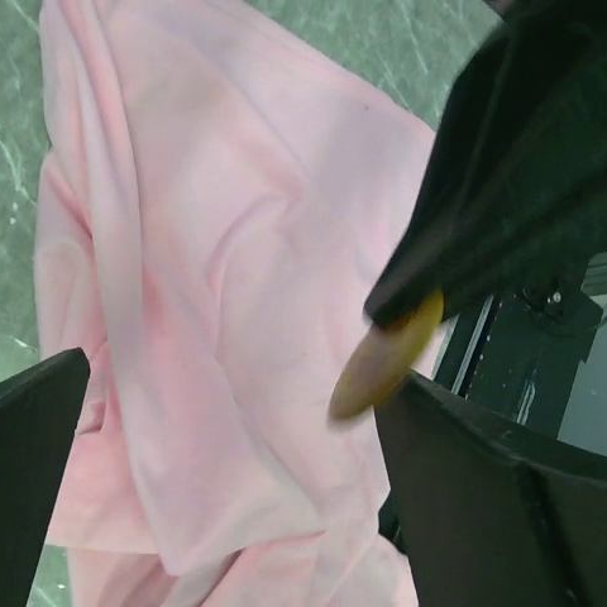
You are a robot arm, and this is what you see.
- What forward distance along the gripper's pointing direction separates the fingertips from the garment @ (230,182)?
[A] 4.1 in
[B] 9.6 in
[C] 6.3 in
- B
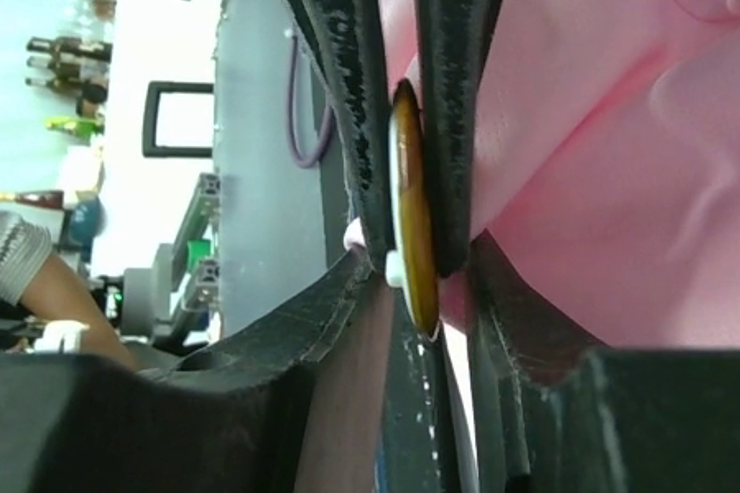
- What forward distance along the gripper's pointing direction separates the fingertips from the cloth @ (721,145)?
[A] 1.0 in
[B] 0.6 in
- A
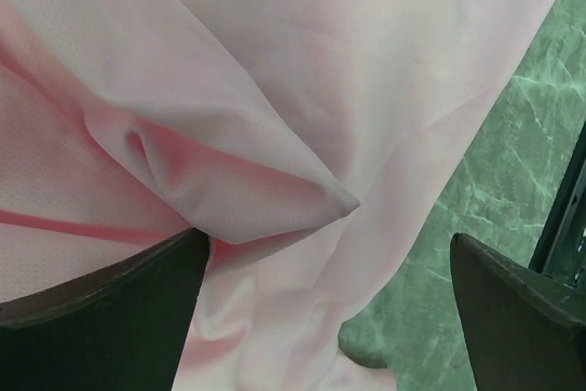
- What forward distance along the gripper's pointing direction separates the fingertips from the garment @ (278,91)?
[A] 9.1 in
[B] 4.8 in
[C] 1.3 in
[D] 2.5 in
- D
